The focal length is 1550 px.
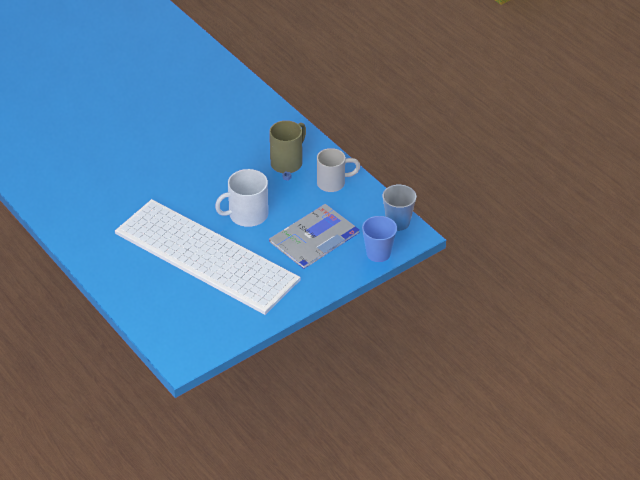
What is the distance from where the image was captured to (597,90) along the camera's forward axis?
5.28 meters

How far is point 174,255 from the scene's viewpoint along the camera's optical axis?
11.526ft

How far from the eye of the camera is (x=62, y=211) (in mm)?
3640

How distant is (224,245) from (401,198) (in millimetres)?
425

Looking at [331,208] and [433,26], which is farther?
[433,26]

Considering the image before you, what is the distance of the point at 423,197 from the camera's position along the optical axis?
4.90 m

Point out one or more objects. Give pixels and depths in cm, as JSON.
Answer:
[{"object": "mug", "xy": [333, 169], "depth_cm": 363.8}]

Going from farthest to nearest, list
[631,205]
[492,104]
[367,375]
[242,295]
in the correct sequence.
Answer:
[492,104] → [631,205] → [367,375] → [242,295]

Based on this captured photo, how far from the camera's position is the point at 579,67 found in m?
5.36

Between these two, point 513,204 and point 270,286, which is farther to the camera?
point 513,204

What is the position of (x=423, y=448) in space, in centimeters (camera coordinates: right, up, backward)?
(27.9, -56.3, -419.1)

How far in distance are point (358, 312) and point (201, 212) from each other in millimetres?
1026

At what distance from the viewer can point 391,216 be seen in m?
3.56

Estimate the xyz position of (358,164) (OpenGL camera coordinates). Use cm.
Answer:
(9.1, 17.9, -367.8)

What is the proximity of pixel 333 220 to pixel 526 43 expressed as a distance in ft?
6.84

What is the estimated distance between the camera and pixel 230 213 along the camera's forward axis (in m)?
3.60

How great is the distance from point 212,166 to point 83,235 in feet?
1.22

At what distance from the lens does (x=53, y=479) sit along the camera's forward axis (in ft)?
13.51
